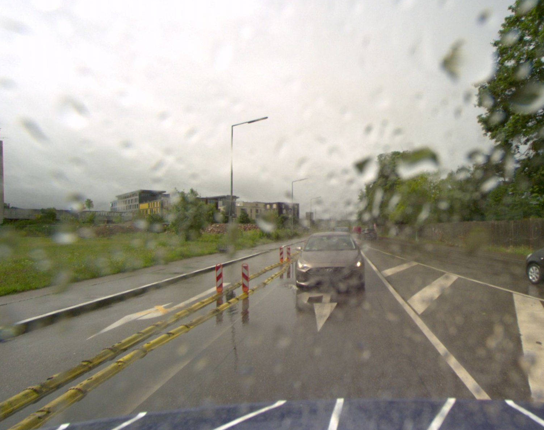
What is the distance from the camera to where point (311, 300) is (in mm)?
7572

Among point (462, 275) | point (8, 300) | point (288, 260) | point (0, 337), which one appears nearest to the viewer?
point (0, 337)

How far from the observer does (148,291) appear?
9.58 meters

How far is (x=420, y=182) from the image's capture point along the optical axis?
3396 centimetres

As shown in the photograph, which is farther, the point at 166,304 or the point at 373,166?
the point at 373,166

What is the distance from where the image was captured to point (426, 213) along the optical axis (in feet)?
114

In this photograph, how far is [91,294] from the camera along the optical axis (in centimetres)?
929

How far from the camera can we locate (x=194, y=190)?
110 feet

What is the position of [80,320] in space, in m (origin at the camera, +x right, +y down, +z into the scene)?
(-3.61, 2.11, 7.37)

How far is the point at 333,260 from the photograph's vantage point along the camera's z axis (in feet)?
27.4

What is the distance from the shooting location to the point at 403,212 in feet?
113

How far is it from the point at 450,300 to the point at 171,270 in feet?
34.5

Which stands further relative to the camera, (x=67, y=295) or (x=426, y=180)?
(x=426, y=180)

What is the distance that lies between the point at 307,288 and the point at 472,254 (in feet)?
50.8

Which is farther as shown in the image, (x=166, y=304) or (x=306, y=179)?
(x=306, y=179)

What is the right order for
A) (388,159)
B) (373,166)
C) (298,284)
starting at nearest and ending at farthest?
(298,284), (388,159), (373,166)

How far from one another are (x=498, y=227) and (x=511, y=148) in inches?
310

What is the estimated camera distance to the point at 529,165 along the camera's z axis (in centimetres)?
2359

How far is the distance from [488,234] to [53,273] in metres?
23.3

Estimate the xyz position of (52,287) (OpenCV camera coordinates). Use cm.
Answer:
(-547, 193, 992)

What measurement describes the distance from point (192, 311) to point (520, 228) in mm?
18804

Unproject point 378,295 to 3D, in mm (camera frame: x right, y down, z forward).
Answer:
(2624, 1946, 7512)

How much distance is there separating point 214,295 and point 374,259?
9492 mm
